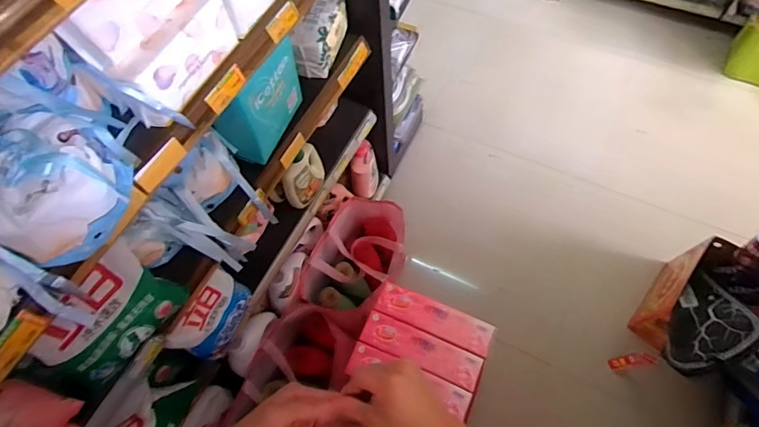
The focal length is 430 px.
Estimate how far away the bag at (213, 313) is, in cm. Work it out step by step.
Edges: (224, 270), (166, 348)
Real size: about 22.3 cm
Apparent size = sqrt((224 - 166)^2 + (348 - 270)^2) = 97 px
Depth = focal length * real size / apparent size = 430 * 22.3 / 97 = 98.9 cm
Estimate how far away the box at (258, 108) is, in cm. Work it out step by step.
Edges: (291, 41), (219, 134)
Real size: about 25.0 cm
Apparent size = sqrt((291 - 219)^2 + (134 - 41)^2) = 118 px
Depth = focal length * real size / apparent size = 430 * 25.0 / 118 = 91.1 cm
